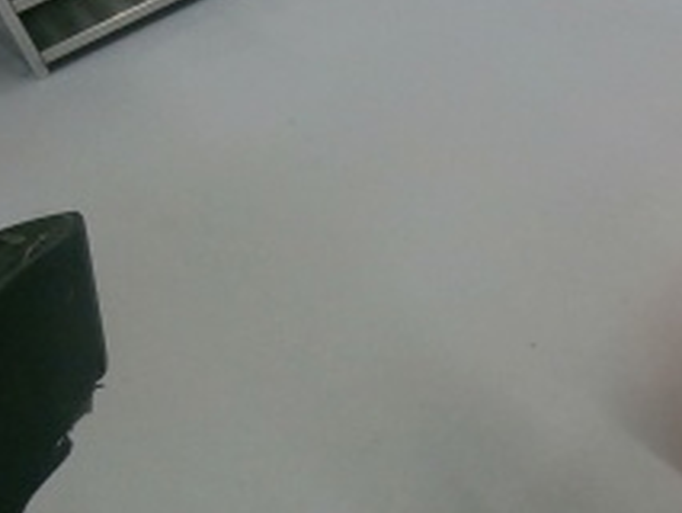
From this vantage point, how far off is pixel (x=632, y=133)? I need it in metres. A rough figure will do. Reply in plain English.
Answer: Along the camera's viewing axis, pixel (x=632, y=133) is 0.26 metres out.
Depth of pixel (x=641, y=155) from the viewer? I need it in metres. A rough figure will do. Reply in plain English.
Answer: The distance between the lens and pixel (x=641, y=155) is 0.25 metres.
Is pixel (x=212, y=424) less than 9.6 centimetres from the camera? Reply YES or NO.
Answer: NO.
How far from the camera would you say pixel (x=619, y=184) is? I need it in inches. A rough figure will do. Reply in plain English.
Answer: From the viewpoint of this photo, pixel (x=619, y=184) is 9 inches away.
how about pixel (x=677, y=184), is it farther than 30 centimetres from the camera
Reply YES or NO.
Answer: NO.
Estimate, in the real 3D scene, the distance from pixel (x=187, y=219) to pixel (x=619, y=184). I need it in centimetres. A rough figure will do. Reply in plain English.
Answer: Measured point to point, pixel (x=187, y=219) and pixel (x=619, y=184) are 16 centimetres apart.
